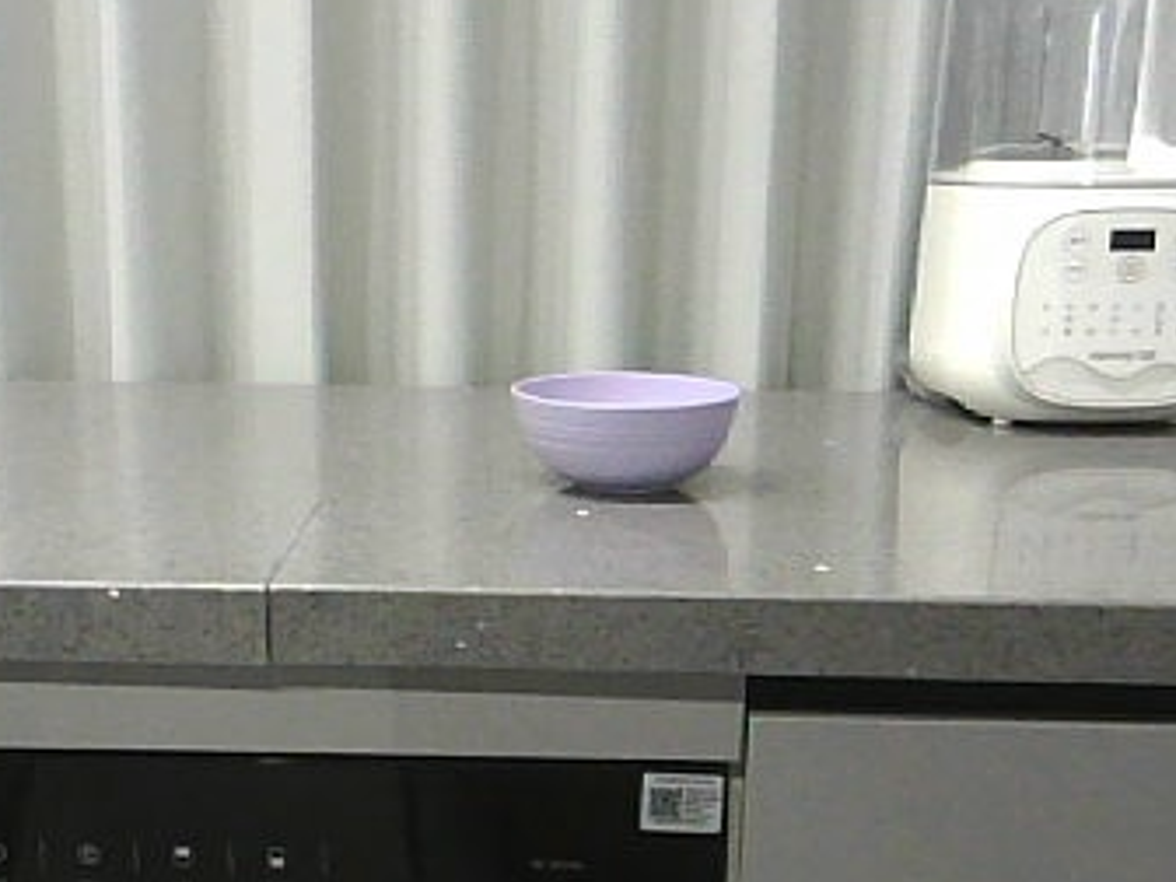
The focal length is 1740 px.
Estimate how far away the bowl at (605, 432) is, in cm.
99.4
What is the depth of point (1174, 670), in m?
0.801
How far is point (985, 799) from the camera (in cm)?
83.7
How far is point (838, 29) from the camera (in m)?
1.364
